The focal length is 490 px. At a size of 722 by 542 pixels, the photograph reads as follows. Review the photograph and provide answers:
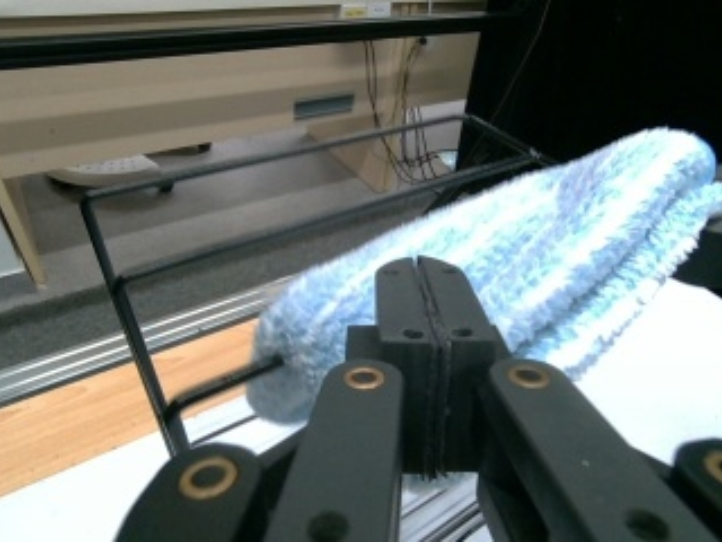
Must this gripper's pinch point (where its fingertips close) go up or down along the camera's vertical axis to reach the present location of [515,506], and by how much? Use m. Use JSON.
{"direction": "down", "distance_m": 0.026}

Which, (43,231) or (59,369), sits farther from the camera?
(43,231)

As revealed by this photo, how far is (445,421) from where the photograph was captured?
8.0cm

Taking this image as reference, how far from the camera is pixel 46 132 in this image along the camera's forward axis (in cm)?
116.5

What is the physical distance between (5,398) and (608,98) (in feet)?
5.694

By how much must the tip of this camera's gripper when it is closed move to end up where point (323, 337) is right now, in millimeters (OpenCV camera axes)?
(-19, 8, 1)

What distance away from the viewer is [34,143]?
1163 millimetres

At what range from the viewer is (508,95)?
4.699 feet

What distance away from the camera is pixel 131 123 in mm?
1263

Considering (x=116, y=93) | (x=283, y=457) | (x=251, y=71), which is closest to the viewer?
(x=283, y=457)

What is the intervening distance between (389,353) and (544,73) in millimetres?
1553

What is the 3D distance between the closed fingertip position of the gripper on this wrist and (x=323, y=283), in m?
0.027

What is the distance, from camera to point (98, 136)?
4.057ft

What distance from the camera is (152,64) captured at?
3.961ft

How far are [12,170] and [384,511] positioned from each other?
142.3cm

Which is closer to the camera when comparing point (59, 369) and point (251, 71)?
point (59, 369)

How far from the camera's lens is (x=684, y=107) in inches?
49.19

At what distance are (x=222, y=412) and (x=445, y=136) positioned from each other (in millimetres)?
1776

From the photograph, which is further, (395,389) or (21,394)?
(21,394)

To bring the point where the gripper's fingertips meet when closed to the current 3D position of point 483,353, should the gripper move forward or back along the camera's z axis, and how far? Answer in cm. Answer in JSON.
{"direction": "back", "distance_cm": 3.6}

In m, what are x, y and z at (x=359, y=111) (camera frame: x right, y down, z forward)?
(-0.004, -0.533, 1.639)

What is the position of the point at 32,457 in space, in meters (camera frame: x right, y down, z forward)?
(-0.259, 0.147, 0.384)

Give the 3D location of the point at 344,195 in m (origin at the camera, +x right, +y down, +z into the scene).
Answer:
(-0.064, -0.289, 1.876)

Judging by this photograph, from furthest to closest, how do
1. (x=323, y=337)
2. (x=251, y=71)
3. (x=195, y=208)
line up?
1. (x=195, y=208)
2. (x=251, y=71)
3. (x=323, y=337)

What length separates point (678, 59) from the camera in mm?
1237

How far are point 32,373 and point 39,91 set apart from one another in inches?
25.49

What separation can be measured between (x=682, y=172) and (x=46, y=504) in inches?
16.44
